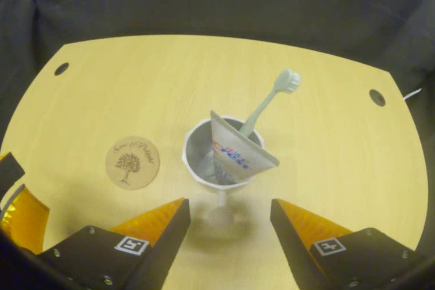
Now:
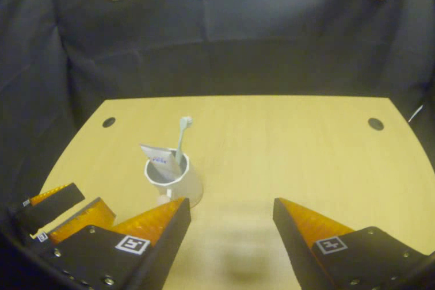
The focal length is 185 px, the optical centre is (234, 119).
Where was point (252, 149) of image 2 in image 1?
[228, 107]
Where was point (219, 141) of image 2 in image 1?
[186, 94]
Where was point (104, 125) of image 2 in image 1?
[56, 72]
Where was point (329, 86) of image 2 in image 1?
[328, 44]
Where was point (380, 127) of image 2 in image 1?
[381, 102]
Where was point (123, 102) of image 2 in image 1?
[81, 45]
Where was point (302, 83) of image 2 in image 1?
[297, 35]
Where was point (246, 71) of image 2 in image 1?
[232, 11]
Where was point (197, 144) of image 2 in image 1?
[157, 96]
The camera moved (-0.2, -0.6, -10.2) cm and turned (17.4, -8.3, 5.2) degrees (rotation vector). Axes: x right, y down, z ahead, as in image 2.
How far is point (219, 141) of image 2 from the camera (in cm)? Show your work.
Match in image 1: (186, 94)
Lens distortion: too large to triangulate
Depth: about 42.3 cm
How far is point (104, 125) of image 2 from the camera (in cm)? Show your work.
Match in image 1: (56, 72)
Lens distortion: too large to triangulate
Depth: about 50.1 cm
